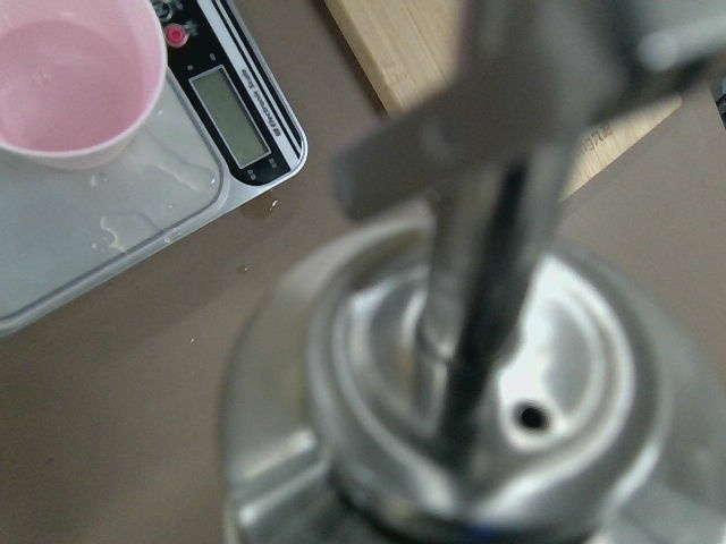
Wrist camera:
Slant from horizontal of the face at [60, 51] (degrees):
60°
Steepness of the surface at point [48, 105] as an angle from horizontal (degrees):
7°
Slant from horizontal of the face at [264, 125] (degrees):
1°
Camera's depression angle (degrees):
68°
